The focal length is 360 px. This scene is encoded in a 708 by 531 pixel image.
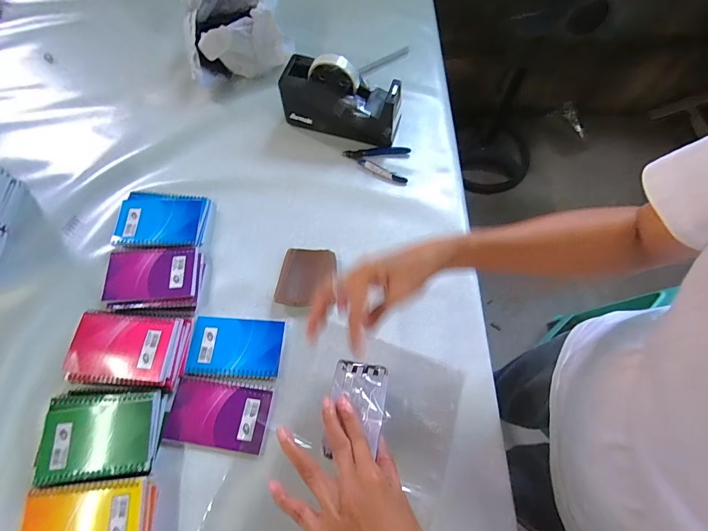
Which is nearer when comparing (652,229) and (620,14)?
(652,229)

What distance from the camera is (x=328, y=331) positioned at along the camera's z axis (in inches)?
20.21

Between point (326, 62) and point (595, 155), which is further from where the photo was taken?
point (595, 155)

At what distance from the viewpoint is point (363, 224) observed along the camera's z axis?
0.62m

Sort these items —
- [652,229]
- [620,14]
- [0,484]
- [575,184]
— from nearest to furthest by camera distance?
[652,229], [0,484], [620,14], [575,184]

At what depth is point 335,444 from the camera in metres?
0.32

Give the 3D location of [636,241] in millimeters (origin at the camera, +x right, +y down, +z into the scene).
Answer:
(281, -23, 360)

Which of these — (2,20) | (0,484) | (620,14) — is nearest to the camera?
(0,484)

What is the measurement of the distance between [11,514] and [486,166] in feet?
6.02

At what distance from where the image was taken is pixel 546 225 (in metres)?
0.37

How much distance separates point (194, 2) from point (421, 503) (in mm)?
879

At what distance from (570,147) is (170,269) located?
1.91 metres

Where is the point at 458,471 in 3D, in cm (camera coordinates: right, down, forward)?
(13.2, 26.3, 45.0)

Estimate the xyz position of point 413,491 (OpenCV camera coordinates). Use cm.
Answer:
(7.4, 28.4, 44.2)

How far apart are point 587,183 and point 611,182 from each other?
97 millimetres

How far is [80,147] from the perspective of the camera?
2.264 feet

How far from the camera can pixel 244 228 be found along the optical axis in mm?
604

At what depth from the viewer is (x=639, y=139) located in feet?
5.63

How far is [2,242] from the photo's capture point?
0.58 metres

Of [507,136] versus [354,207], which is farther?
[507,136]

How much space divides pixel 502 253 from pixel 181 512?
48.8 cm

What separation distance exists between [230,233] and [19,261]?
1.103 feet

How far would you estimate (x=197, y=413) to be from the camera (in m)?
0.47
